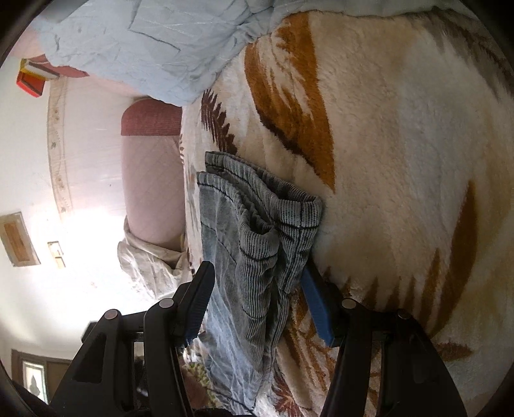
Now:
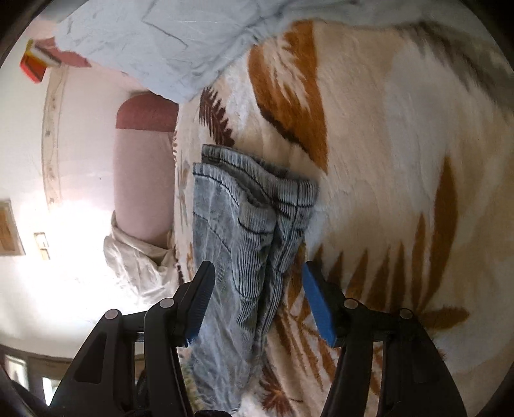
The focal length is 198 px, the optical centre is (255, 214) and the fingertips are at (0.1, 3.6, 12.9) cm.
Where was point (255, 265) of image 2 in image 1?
[259, 289]
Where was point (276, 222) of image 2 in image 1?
[279, 243]
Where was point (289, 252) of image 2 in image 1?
[294, 274]
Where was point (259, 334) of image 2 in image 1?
[269, 347]
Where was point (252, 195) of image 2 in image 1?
[255, 211]
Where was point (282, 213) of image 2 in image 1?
[285, 235]
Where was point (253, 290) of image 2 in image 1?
[258, 311]
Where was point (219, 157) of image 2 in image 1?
[222, 166]
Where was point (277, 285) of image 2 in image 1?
[284, 304]
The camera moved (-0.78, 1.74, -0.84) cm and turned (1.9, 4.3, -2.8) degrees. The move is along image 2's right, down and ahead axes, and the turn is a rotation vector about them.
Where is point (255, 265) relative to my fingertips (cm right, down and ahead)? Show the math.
In image 1: (259, 289)
Lens distortion: small
Without the rotation = (259, 289) rotated by (-1.9, -4.3, 2.8) degrees = (240, 297)
Parallax in y = 297 − 265 = 32 px
Pixels from centre = 297 − 214 = 83 px
Depth = (focal length × move down − pixels from centre × move ahead) / parallax = (198 × 1.74 − 83 × (-0.84)) / 32 = (344.52 − (-69.72)) / 32 = 414.24 / 32 = 12.9 cm
Right of the camera = (x − centre x) × depth / focal length = (255 − 255) × 12.9 / 198 = 0.0 cm
Down from the camera = (y − centre y) × depth / focal length = (265 − 214) × 12.9 / 198 = 3.3 cm
From the fingertips = (right, down, depth) − fingertips = (0.0, 3.3, 12.9) − (0.1, 3.6, 12.9) = (-0.1, -0.3, 0.0) cm
Between the fingers? yes
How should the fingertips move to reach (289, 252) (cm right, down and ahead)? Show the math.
In image 1: (294, 274)
Lens distortion: small
Without the rotation = (294, 274) rotated by (-1.9, -4.3, 2.8) degrees = (276, 282)
Parallax in y = 282 − 252 = 30 px
Pixels from centre = 282 − 214 = 68 px
Depth = (focal length × move down − pixels from centre × move ahead) / parallax = (198 × 1.74 − 68 × (-0.84)) / 30 = (344.52 − (-57.12)) / 30 = 401.64 / 30 = 13.4 cm
Right of the camera ≈ 2.4 cm
Down from the camera ≈ 2.7 cm
From the fingertips = (right, down, depth) − fingertips = (2.4, 2.7, 13.4) − (0.1, 3.6, 12.9) = (2.3, -0.9, 0.5) cm
Between the fingers? maybe
